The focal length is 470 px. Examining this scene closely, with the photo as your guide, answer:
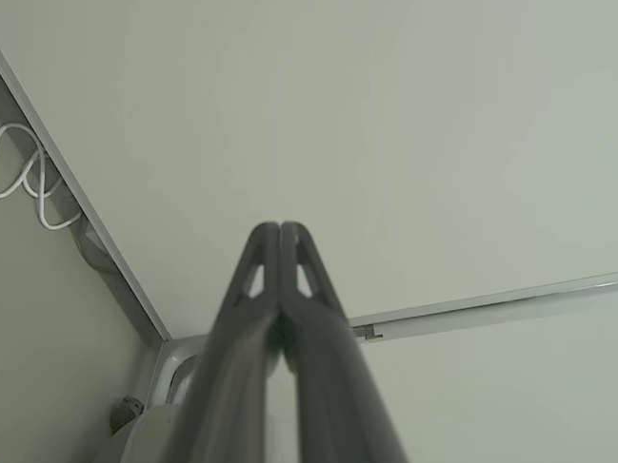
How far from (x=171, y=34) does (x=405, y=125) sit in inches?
14.45

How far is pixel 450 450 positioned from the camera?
119.0 centimetres

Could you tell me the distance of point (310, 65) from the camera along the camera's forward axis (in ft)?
2.156

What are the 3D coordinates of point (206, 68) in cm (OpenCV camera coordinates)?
(-14.8, -23.7, 66.0)

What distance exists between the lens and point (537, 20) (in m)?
0.622

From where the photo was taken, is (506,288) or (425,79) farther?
(506,288)

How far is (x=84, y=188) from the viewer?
0.776m

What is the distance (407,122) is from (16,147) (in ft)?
2.098

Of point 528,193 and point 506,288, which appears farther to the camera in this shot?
point 506,288

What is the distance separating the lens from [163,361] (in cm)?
96.8

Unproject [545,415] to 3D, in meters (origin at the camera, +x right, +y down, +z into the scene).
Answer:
(0.541, 0.422, 1.101)

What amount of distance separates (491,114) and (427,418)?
743mm

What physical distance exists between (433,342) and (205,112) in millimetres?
645

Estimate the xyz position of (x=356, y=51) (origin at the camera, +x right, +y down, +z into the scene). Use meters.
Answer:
(0.068, -0.255, 0.646)

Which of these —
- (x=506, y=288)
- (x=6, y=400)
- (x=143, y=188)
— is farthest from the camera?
(x=506, y=288)

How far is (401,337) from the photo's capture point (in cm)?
97.4

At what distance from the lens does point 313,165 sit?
2.463 ft

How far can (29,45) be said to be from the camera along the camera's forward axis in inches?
25.11

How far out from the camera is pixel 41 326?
73.4 centimetres

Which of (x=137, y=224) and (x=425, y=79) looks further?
(x=137, y=224)

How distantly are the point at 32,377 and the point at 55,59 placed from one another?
0.479 m

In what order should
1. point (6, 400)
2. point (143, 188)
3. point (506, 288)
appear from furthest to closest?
1. point (506, 288)
2. point (143, 188)
3. point (6, 400)

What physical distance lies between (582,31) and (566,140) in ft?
0.537
